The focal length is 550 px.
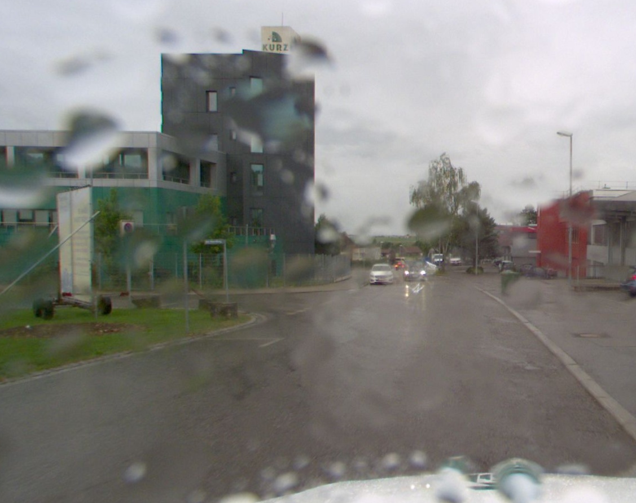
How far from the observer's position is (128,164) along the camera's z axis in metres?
23.4

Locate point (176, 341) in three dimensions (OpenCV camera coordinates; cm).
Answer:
(-277, 191, 1305)

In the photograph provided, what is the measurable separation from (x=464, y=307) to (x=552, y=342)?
8.75m

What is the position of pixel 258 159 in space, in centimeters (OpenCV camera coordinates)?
(-484, -856, 5592)

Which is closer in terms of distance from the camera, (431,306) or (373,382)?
(373,382)

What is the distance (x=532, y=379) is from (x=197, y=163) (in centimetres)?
4866

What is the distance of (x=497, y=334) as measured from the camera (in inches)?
441

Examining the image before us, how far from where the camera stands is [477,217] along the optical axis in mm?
62203

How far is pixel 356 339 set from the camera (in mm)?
11795

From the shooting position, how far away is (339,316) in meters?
17.3

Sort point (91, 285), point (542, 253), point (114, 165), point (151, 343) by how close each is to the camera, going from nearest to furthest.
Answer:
point (151, 343) < point (91, 285) < point (114, 165) < point (542, 253)

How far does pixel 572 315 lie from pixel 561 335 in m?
4.65

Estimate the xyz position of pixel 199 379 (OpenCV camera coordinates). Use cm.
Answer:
(-153, 180, 856)

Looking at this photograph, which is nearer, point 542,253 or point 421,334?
point 421,334

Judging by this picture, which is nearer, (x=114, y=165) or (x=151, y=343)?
(x=151, y=343)

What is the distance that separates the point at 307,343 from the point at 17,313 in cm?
1584

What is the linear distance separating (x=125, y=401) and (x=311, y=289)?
28.1m

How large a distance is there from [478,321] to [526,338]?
337 cm

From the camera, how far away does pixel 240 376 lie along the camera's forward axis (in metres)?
8.38

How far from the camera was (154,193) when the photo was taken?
156ft

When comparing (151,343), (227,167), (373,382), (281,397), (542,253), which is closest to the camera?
(281,397)

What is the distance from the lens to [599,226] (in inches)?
1808

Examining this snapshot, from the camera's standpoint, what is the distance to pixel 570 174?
2594cm
